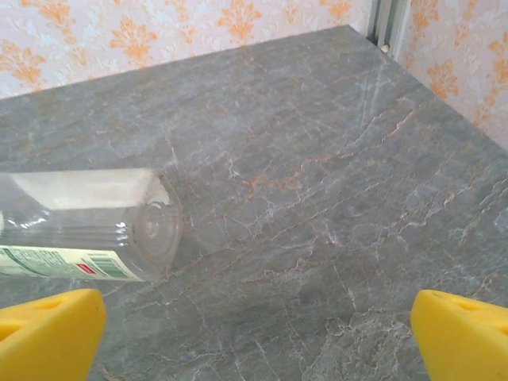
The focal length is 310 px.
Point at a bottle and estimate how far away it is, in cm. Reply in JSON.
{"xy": [73, 224], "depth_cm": 16.7}
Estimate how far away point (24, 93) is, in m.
0.41
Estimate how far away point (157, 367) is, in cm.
17.3
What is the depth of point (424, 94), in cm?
31.7
